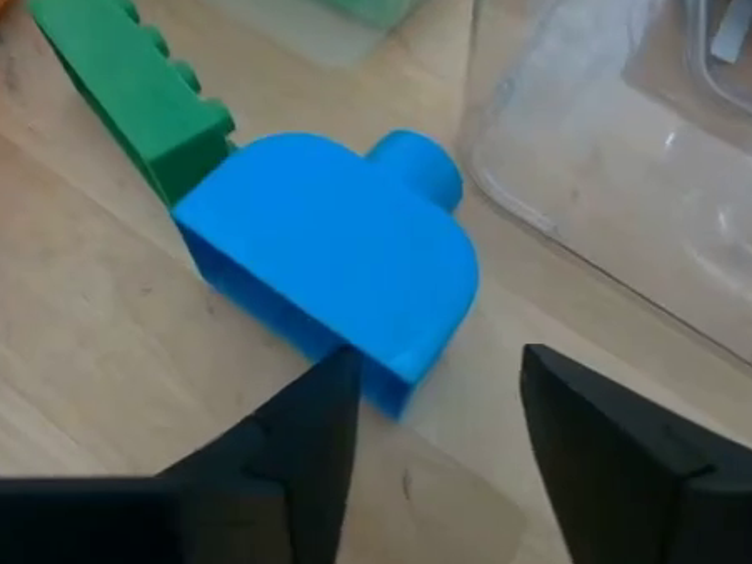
[INFO] breadth of the rounded blue block seen at (335, 271): 0.06m
[INFO] est. distance the rounded blue block seen at (335, 271) to the green block seen at (135, 87): 0.07m
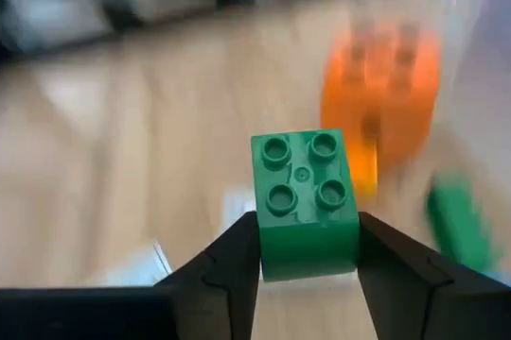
[INFO] breadth of the green block: 0.03m
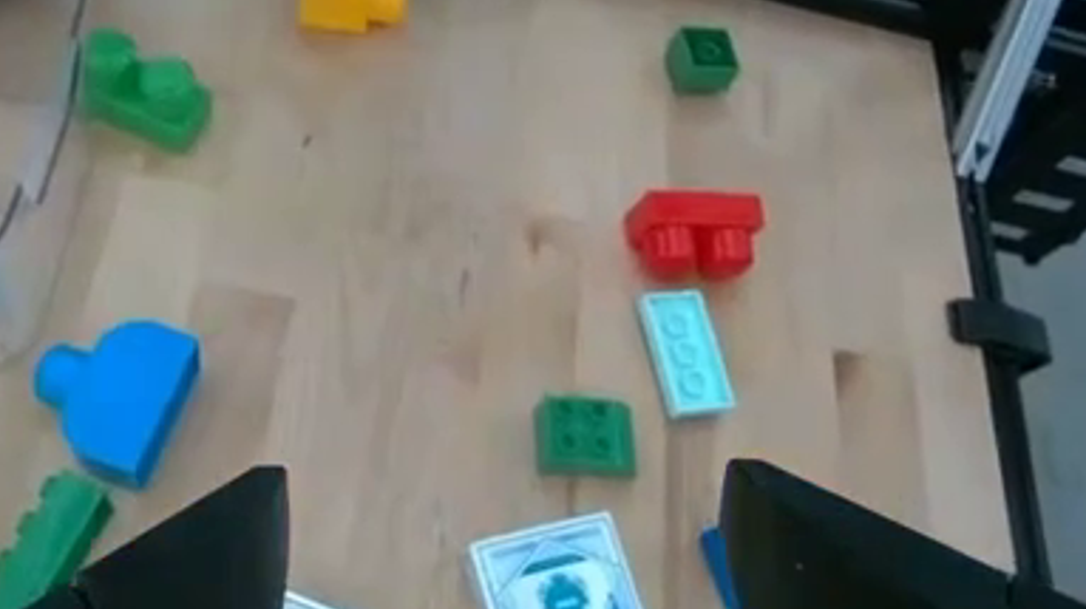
[INFO] breadth of the red block seen at (698, 233): 0.05m
